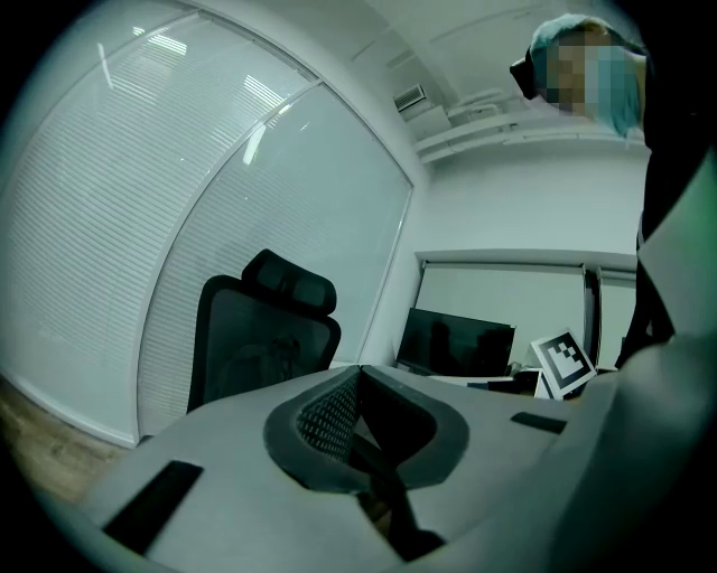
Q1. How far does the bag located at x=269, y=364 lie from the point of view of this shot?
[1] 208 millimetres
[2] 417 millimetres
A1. [2] 417 millimetres

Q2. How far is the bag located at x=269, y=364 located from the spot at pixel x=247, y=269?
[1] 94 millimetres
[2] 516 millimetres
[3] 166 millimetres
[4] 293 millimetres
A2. [4] 293 millimetres

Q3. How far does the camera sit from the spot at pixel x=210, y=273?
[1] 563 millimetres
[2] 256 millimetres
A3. [1] 563 millimetres

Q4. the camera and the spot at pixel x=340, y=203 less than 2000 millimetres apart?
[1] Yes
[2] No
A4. [1] Yes

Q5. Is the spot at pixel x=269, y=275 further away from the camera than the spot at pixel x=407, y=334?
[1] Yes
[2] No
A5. [2] No

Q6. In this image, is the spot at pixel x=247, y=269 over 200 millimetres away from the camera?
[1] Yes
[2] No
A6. [1] Yes

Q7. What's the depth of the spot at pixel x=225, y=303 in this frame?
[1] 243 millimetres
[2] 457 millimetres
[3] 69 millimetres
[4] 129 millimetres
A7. [2] 457 millimetres

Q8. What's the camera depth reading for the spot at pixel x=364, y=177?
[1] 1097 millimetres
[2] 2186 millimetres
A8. [1] 1097 millimetres

